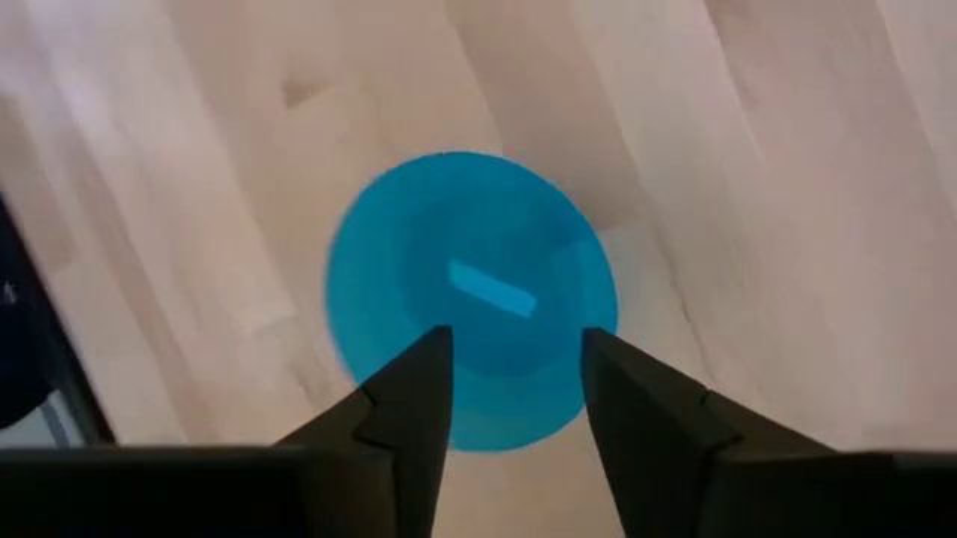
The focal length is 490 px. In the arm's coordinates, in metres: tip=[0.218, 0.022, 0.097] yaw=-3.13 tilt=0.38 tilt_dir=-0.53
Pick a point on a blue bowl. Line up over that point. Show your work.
Blue bowl: pixel (519, 251)
Spot straight below the gripper: (578, 279)
Gap right in the picture ≈ -0.024 m
Gap up in the picture ≈ 0.010 m
Picture right, in the arm's axes = (cos(yaw), sin(yaw)) = (cos(-3.13), sin(-3.13)) = (-1.000, -0.012)
Picture up, in the arm's axes = (-sin(yaw), cos(yaw)) = (0.012, -1.000)
Move = gap right * picture right + gap up * picture up = -0.024 * (-1.000, -0.012) + 0.010 * (0.012, -1.000) = (0.024, -0.010) m
Target = tip + move = (0.218, 0.022) + (0.024, -0.010) = (0.242, 0.012) m
Distance to move = sqrt(0.024^2 + (-0.010)^2) = 0.026 m
Already lined up (within 0.02 m)? 0.026 >= 0.02, so no
